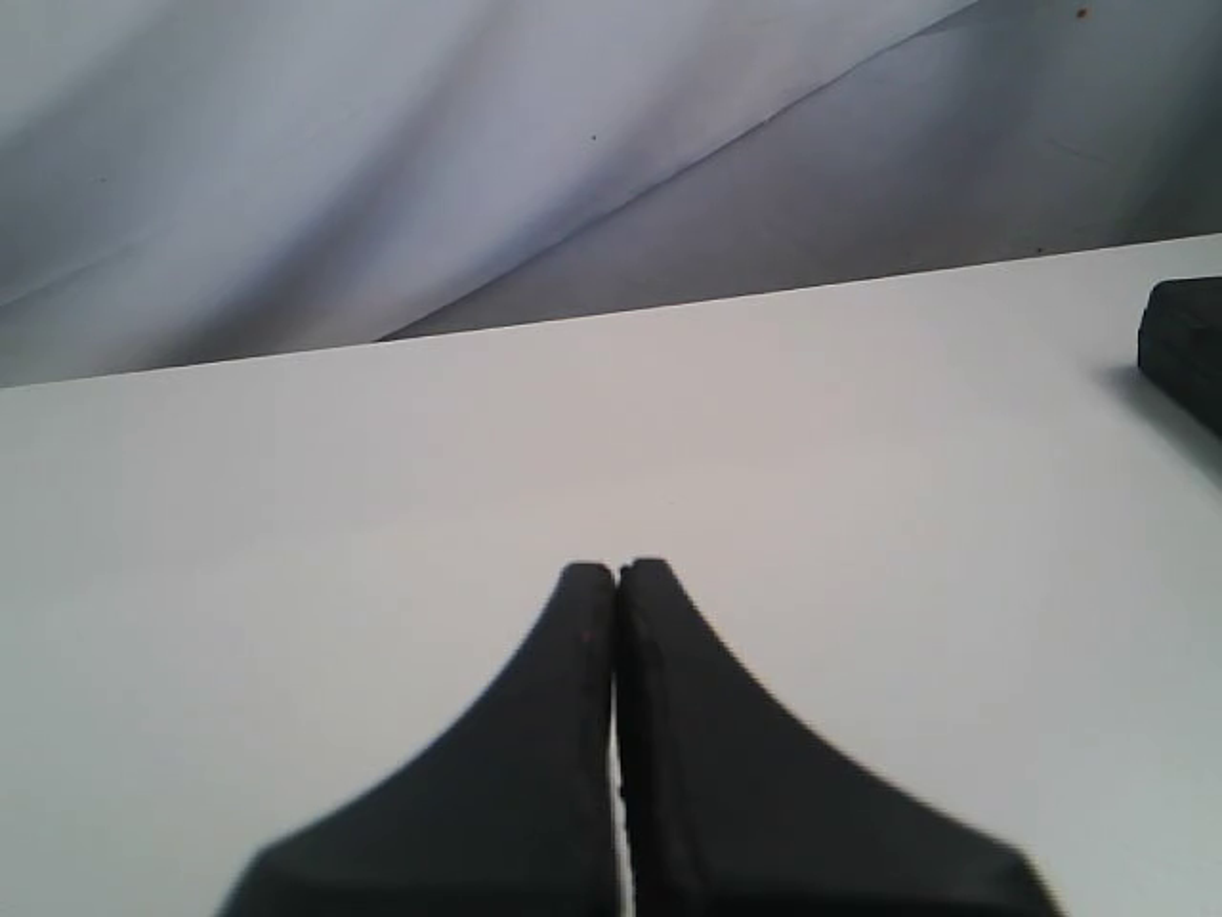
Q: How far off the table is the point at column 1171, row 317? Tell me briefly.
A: Measured up from the table, the point at column 1171, row 317 is at 5.0 cm.
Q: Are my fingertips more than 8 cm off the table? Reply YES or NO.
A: YES
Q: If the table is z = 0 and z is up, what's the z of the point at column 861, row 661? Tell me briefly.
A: Measured up from the table, the point at column 861, row 661 is at 0.0 cm.
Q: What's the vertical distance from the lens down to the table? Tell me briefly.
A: The camera is 28.0 cm above the table.
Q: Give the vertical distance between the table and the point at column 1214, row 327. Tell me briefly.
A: Relative to the table, the height of the point at column 1214, row 327 is 5.7 cm.
